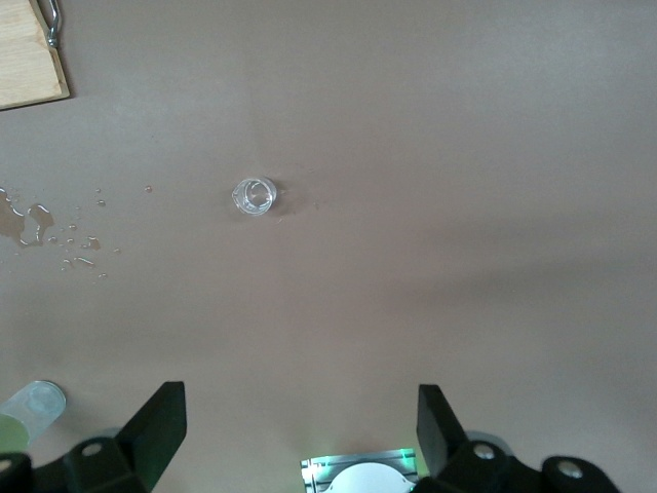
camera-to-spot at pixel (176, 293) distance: 607 mm
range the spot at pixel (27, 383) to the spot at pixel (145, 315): 242 mm
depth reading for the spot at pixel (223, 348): 630 mm
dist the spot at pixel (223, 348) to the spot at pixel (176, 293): 115 mm
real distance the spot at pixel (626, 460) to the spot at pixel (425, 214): 570 mm
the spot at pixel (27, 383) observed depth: 646 mm
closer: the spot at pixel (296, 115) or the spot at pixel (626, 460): the spot at pixel (296, 115)
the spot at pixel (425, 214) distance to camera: 576 mm
